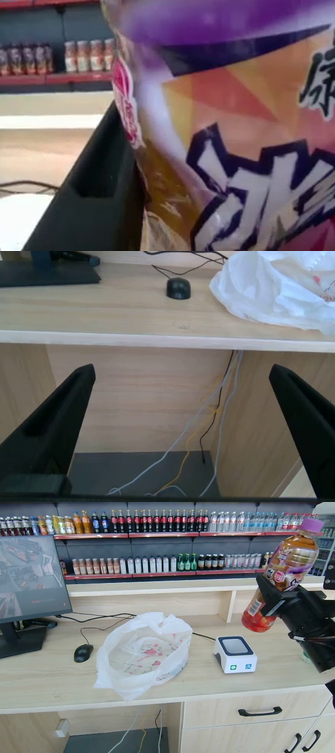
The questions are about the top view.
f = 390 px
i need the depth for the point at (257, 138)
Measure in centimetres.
6.6 cm

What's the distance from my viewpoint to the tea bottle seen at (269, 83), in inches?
2.4 in

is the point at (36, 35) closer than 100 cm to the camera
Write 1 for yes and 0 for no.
0

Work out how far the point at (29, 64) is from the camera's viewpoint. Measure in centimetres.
209.6 cm

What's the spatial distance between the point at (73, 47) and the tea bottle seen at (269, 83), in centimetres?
209.5 cm

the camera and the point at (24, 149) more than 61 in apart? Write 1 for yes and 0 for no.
0

